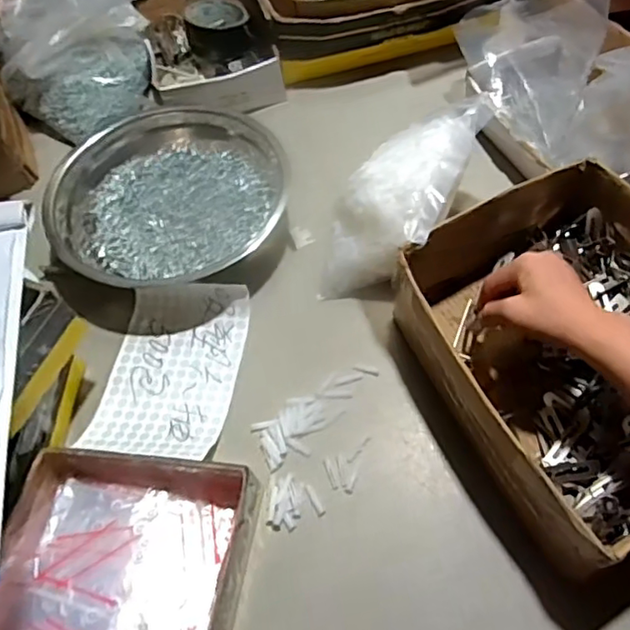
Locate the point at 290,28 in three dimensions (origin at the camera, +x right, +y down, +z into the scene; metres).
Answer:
(-0.023, -0.372, 0.758)

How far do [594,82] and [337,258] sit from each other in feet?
1.25

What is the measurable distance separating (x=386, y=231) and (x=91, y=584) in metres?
0.39

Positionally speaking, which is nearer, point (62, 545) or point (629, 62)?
point (62, 545)

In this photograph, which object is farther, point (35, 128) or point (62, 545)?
point (35, 128)

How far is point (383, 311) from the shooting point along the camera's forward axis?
2.124 ft

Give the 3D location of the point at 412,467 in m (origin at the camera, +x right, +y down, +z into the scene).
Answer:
(0.099, 0.143, 0.564)

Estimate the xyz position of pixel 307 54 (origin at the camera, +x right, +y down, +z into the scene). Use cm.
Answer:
(-0.2, -35.4, 79.1)

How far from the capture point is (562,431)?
0.54 metres

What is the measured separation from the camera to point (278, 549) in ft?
1.80

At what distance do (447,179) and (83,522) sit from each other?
426 mm

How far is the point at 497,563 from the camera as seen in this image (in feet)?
1.70

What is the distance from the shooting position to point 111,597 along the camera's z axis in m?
0.51

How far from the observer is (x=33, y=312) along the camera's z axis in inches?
20.50

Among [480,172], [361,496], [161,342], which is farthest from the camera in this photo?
[480,172]

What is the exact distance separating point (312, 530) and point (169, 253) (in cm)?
33.4

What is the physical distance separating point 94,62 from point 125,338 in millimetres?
364

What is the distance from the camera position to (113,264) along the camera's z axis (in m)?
0.69

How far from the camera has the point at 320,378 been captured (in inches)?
24.35

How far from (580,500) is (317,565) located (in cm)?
23.7

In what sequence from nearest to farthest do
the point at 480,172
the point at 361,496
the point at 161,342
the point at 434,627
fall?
the point at 434,627
the point at 361,496
the point at 161,342
the point at 480,172

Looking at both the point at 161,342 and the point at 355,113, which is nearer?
the point at 161,342

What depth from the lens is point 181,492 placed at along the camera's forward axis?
21.77 inches
